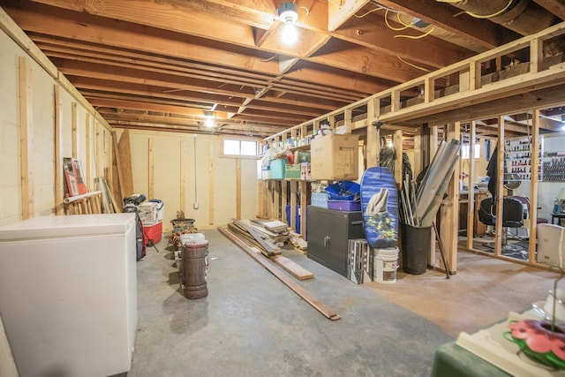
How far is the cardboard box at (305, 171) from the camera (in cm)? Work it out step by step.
Endpoints: (305, 162), (306, 180)
Real span ≈ 30.4 cm
Span in pixels = √((306 − 305)² + (180 − 162)²) = 18 px
Focal length ≈ 260 px
Depth = focal length × real span / span in pixels = 260 × 30.4 / 18 = 439.1 cm
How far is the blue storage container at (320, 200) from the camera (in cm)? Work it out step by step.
Endpoints: (310, 199), (328, 199)
Real span ≈ 26.2 cm
Span in pixels = 328 − 310 = 18 px
Depth = focal length × real span / span in pixels = 260 × 26.2 / 18 = 378.4 cm
